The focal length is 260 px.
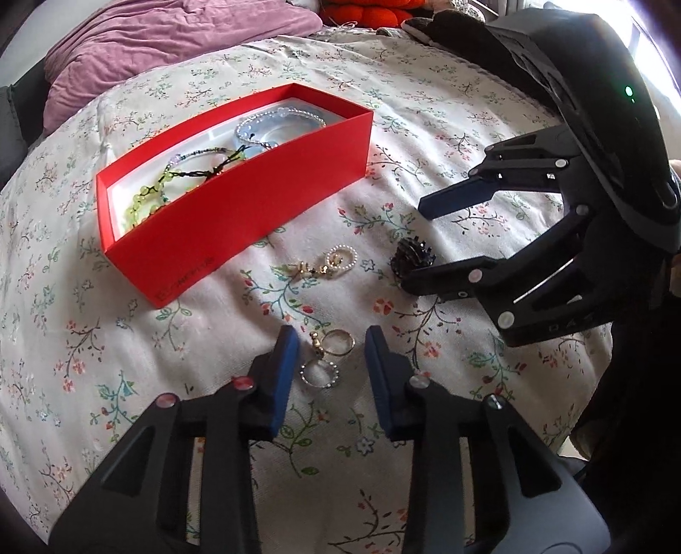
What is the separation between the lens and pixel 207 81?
0.304 metres

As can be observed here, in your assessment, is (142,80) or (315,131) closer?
(315,131)

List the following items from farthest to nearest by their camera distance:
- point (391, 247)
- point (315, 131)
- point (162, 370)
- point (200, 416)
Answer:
point (391, 247) → point (315, 131) → point (162, 370) → point (200, 416)

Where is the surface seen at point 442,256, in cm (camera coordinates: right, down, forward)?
(7.2, -0.7, 15.4)

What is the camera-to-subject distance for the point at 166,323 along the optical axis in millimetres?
126

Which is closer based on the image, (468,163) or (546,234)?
(546,234)

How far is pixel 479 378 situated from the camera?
0.112 m

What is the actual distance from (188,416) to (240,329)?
6.6 centimetres

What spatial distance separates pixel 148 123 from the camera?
0.249 metres

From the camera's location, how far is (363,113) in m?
0.158

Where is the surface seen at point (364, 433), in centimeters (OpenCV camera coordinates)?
(1.6, 7.3, 9.9)

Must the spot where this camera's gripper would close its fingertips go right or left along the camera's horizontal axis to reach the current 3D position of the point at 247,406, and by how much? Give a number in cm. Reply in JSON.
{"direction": "left", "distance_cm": 2.5}

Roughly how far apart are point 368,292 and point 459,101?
1.185 feet

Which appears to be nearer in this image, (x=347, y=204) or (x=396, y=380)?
(x=396, y=380)

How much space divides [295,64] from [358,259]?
0.403 meters

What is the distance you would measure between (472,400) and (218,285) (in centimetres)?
13.8

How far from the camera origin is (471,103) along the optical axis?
30.3 cm

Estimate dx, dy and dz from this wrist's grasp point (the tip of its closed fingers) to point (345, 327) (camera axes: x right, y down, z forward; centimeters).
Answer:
(0.9, -0.4, 0.1)

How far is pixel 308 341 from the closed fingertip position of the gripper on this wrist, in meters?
0.011

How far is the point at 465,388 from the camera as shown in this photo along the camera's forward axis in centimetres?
11.0

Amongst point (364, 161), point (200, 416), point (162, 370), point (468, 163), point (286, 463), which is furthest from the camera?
point (468, 163)

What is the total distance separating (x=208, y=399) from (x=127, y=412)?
0.077 meters

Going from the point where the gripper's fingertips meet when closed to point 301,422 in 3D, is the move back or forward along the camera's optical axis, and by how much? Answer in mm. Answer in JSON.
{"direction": "back", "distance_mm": 27}

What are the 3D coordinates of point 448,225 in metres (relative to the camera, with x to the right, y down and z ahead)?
(0.084, -0.030, 0.169)

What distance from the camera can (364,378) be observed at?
4.53 inches

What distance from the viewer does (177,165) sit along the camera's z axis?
5.81 inches

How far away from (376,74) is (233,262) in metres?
0.407
